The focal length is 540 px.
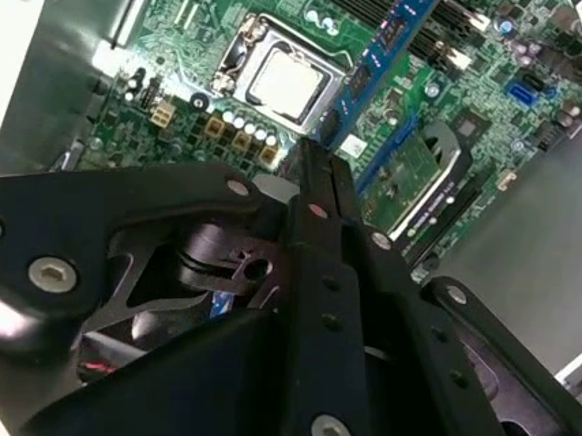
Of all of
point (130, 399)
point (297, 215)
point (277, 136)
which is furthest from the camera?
point (277, 136)

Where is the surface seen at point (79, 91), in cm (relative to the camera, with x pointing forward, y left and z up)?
(28.3, 11.3, 6.7)

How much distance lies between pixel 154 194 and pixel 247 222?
1.04 inches

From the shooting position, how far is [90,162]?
1.111 feet

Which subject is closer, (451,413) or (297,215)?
(451,413)

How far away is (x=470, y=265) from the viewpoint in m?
0.349

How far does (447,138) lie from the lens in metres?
0.279

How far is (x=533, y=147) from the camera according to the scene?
1.094ft

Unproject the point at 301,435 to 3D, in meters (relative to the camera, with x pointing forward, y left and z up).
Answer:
(0.063, -0.001, -0.025)

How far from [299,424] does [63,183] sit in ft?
0.180

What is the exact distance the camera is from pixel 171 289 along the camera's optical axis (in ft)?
0.356

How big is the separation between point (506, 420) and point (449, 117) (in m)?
0.247

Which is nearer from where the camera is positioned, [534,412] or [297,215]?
[534,412]

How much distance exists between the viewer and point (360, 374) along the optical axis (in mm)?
77

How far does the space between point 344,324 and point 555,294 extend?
230mm

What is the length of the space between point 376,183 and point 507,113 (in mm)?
89

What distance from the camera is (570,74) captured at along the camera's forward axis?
0.273 metres

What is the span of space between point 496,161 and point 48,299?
0.316 metres

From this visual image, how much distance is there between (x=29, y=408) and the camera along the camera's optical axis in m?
0.067

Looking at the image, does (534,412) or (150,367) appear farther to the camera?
(534,412)

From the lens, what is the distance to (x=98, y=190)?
0.301ft

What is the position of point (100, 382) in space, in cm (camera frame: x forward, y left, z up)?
(6.6, 2.4, -2.0)

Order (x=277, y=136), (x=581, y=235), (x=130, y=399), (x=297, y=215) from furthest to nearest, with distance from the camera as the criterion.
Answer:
(x=277, y=136) → (x=581, y=235) → (x=297, y=215) → (x=130, y=399)
